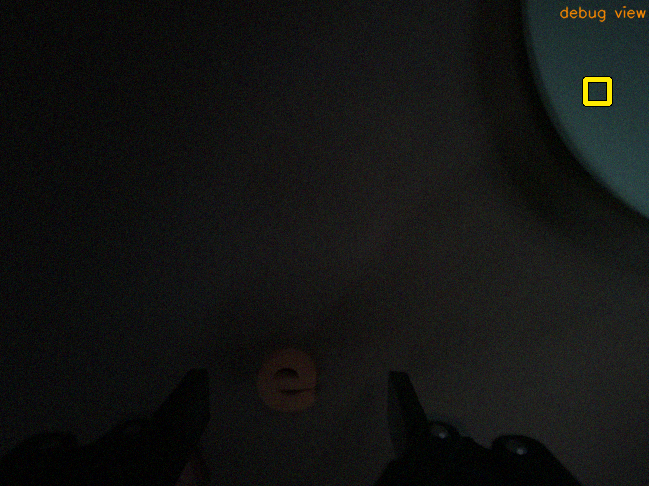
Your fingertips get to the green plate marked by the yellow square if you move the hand 0.120 metres right, 0.121 metres up and 0.006 metres forward.
